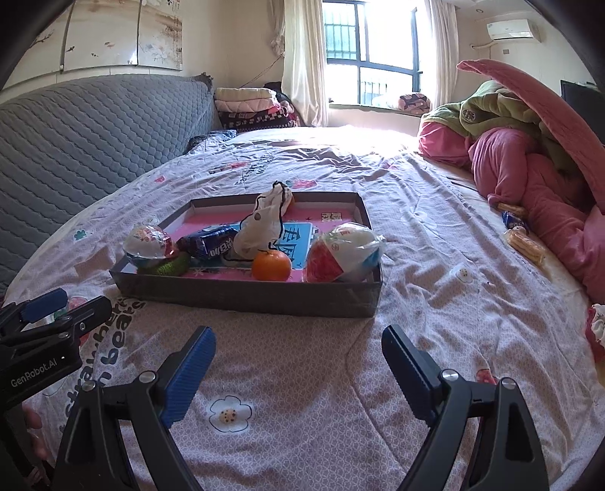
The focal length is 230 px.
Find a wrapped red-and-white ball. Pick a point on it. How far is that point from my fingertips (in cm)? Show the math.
Where the fingertips would meet: at (302, 328), depth: about 12.9 cm
Wrapped red-and-white ball: at (344, 253), depth: about 17.3 cm
Forward = object depth - fingertip depth = 17.3 - 12.9 = 4.4 cm
Right of the fingertips: about 3.2 cm
Down from the fingertips: about -4.5 cm
Total distance = sqrt(forward^2 + right^2 + down^2) = sqrt(4.4^2 + 3.2^2 + (-4.5)^2) = 7.1 cm
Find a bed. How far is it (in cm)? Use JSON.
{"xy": [435, 264], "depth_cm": 23.5}
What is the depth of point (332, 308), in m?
0.19
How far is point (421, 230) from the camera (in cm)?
29.1
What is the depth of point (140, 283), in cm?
20.8
